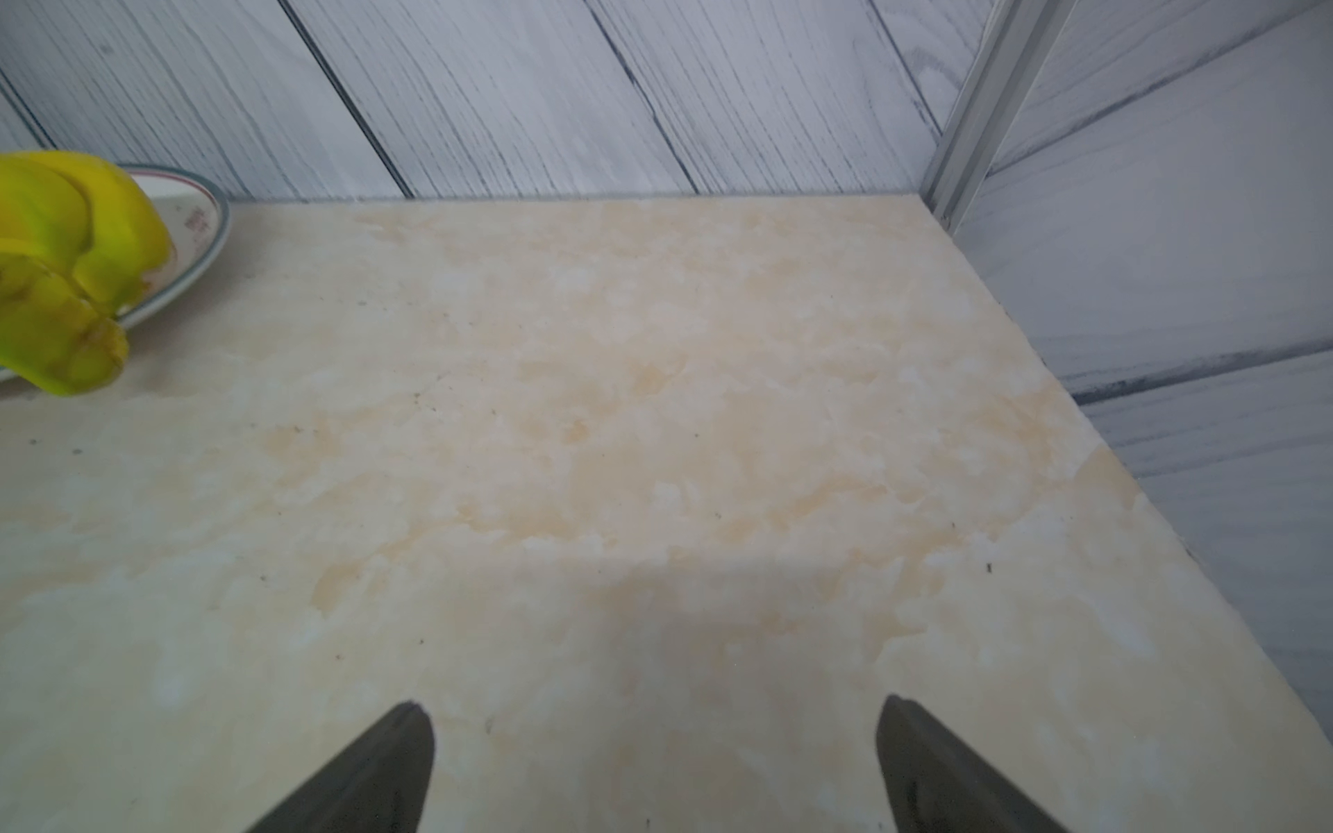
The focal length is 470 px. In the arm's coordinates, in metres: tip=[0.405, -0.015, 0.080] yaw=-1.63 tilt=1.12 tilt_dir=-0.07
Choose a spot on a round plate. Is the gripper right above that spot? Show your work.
Round plate: at (209, 217)
Spot straight below the gripper: (668, 743)
Error right in the image ≈ -0.263 m
Error up in the image ≈ 0.235 m
Image right, in the arm's axes = (cos(yaw), sin(yaw)) = (cos(-1.63), sin(-1.63)) = (-0.059, -0.998)
Image up, in the arm's axes = (-sin(yaw), cos(yaw)) = (0.998, -0.059)
Move = error right × image right + error up × image up = -0.263 × (-0.059, -0.998) + 0.235 × (0.998, -0.059) = (0.250, 0.249) m
Target = tip + move = (0.405, -0.015) + (0.250, 0.249) = (0.655, 0.234) m
Length of the move = √(0.250² + 0.249²) = 0.353 m
Lined up (within 0.02 m)? 0.353 ≥ 0.02, so no
